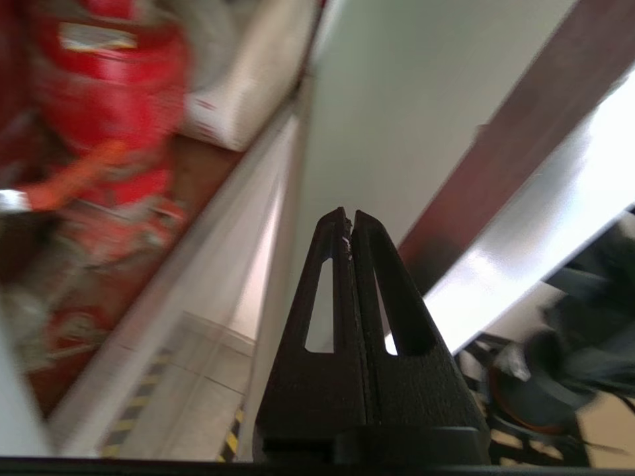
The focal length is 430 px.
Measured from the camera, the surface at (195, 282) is 0.457 m away.
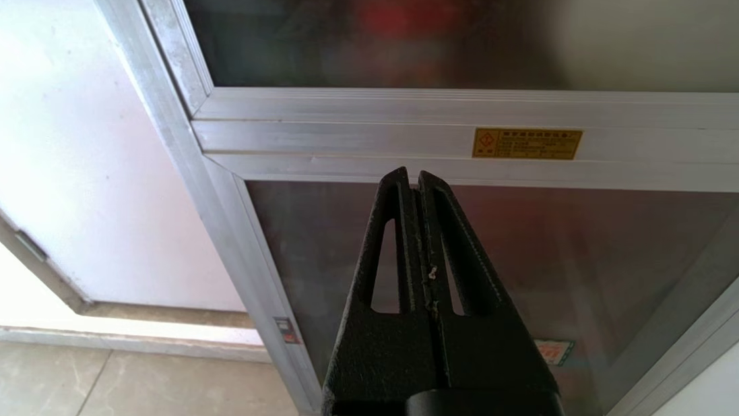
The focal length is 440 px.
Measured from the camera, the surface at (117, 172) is 0.812 m away.
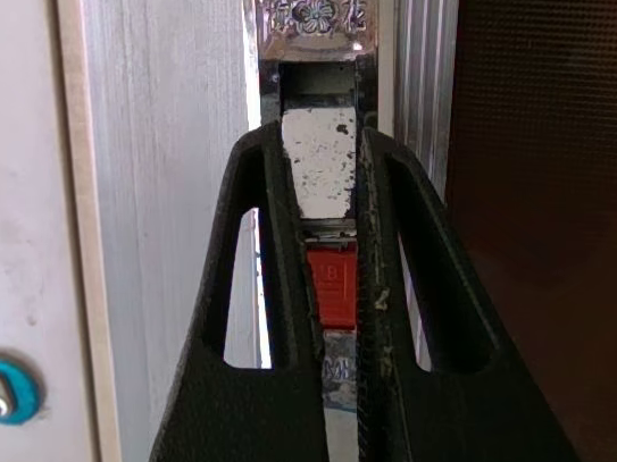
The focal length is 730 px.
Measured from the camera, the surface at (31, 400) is 0.463 m away.
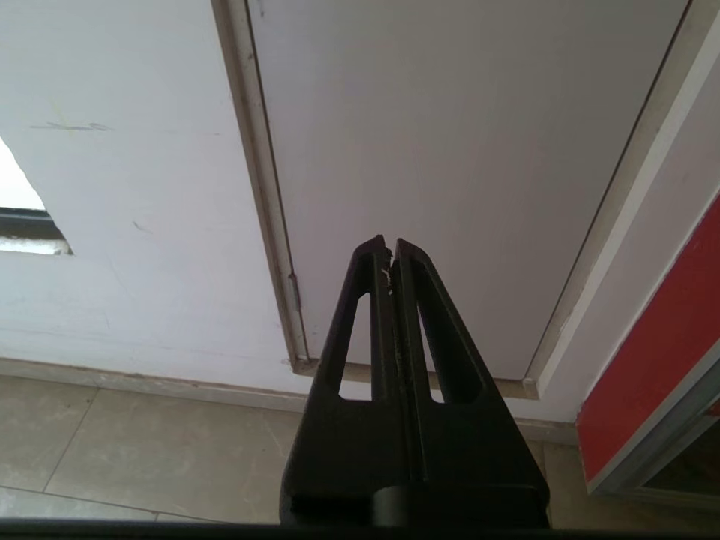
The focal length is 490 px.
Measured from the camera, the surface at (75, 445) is 1.239 m away.
